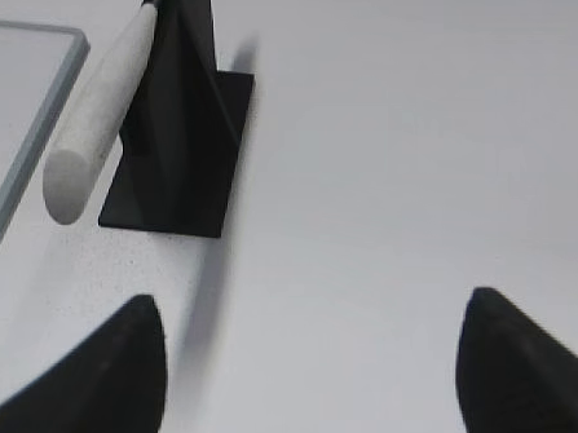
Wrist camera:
**Question:** Which one is more distant from the lens: the surface at [36, 369] or the surface at [160, 234]?
**Answer:** The surface at [160, 234]

**Question:** Range to the surface at [445, 294]?
**Answer:** ~39.0 cm

**Question:** Depth to the surface at [4, 394], please.
**Answer:** ~34.8 cm

**Question:** Camera distance of the surface at [14, 179]?
**Answer:** ~42.6 cm

**Question:** depth of the surface at [57, 4]
**Answer:** ~54.0 cm

**Question:** Guess how far the surface at [30, 230] is from the lens.
**Answer:** ~41.2 cm

**Question:** What's the spatial distance between the surface at [445, 294] and the surface at [30, 230]?
**Answer:** ~26.4 cm

